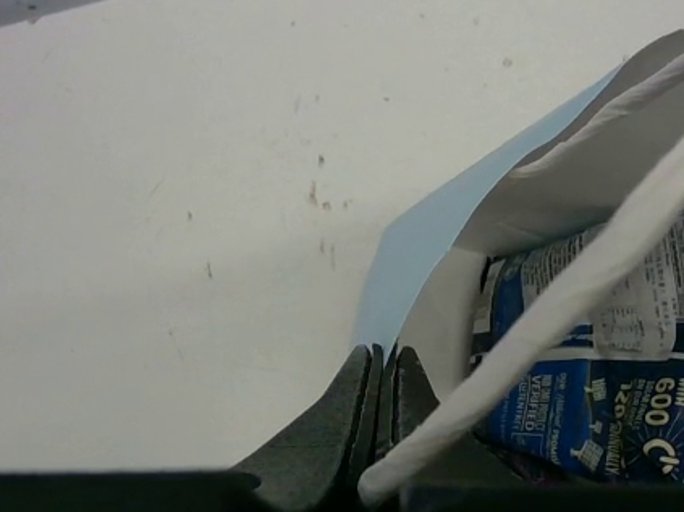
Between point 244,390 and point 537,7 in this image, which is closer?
point 244,390

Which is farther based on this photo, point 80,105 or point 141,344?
point 80,105

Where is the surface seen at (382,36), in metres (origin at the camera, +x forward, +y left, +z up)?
(0.517, -0.034, 0.177)

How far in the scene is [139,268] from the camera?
19.16 inches

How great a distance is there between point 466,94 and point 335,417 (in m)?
0.424

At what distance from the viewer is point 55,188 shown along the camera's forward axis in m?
0.524

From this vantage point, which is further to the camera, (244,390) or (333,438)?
(244,390)

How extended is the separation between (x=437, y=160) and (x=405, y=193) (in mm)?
35

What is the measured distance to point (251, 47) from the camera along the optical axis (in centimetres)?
53.6

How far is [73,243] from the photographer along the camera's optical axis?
0.505 m

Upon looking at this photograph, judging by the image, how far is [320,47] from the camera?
0.524 m

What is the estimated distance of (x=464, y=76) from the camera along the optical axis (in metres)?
0.491

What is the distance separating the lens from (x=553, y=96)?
47.1 cm

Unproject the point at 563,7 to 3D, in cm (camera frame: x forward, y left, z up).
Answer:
(49.6, -17.8, 20.0)

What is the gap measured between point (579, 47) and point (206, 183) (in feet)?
1.011

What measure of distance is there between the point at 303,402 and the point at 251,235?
0.131 m

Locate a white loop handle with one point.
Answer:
(679, 180)

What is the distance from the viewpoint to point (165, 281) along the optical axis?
47.9cm
